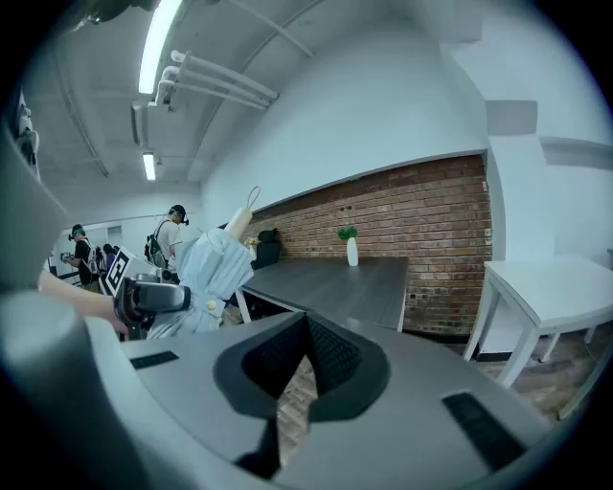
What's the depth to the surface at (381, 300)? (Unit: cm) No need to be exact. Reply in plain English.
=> The distance between the lens and the surface at (381, 300) is 50 cm.
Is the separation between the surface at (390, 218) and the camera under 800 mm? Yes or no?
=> no
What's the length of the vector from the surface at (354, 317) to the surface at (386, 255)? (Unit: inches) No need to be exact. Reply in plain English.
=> The 3D distance between the surface at (354, 317) and the surface at (386, 255) comes to 31 in.
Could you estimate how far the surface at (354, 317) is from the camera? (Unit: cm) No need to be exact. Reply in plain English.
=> From where the picture was taken, the surface at (354, 317) is about 45 cm away.
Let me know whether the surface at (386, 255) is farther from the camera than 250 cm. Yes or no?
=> no
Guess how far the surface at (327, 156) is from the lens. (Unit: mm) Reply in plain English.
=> Seen from the camera, the surface at (327, 156) lies at a depth of 1118 mm.
